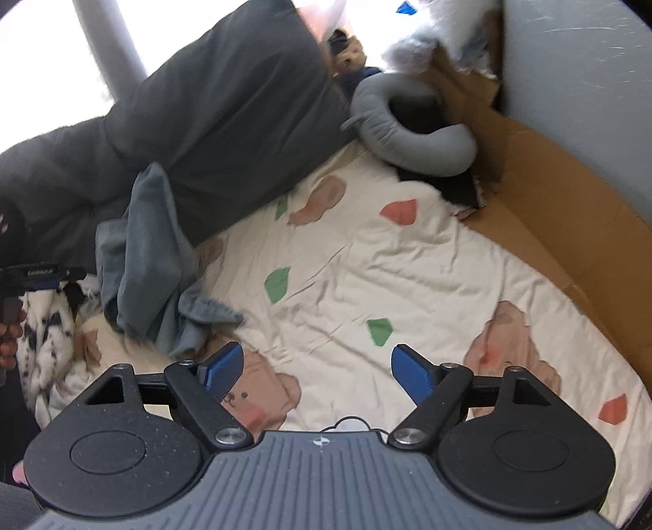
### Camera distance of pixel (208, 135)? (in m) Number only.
0.536

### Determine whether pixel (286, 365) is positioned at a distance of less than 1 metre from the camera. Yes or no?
Yes

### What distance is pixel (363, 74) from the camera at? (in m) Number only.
0.598

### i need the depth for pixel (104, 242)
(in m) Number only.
0.476

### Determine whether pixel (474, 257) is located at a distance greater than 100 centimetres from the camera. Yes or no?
No

